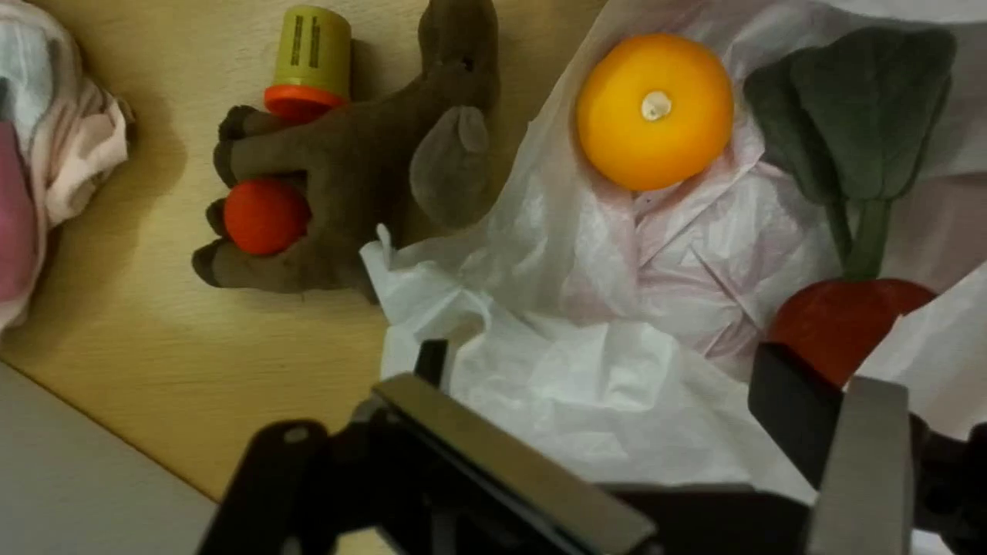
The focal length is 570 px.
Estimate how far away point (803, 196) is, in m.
0.30
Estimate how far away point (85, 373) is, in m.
0.41
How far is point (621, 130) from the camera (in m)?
0.27
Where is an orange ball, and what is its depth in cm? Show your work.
Position in the image: (656, 95)
Edge pixels: (577, 112), (732, 112)
Apparent size = 732 − 577 = 155 px
Real size ≈ 7.3 cm
Depth = focal length × real size / apparent size = 570 × 7.3 / 155 = 26.8 cm
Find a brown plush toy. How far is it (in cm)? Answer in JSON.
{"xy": [351, 151], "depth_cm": 29.2}
